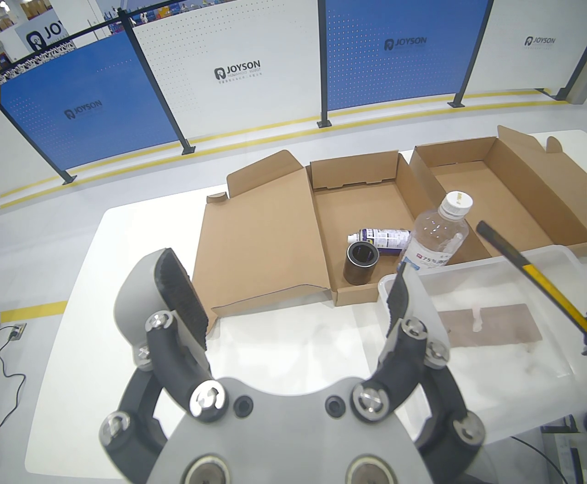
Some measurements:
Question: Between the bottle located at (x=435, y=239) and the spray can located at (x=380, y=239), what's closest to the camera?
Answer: That would be the bottle.

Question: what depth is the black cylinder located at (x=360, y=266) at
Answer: Estimated at 14 inches.

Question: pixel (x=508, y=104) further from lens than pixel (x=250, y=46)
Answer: yes

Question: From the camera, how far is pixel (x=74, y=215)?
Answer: 78 inches.

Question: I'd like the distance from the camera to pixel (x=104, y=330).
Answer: I'd say 16 inches.

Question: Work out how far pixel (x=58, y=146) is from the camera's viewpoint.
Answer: Looks like 83 inches.

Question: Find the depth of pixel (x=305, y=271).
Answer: About 14 inches.

